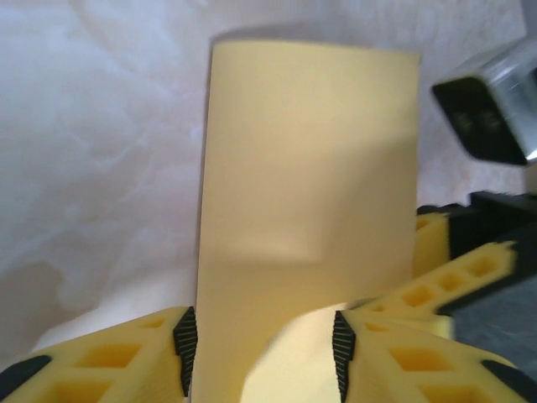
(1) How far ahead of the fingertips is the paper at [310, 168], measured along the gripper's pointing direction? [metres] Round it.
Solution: 0.07 metres
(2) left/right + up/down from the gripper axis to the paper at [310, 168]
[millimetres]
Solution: 20 millimetres to the right; 23 millimetres up
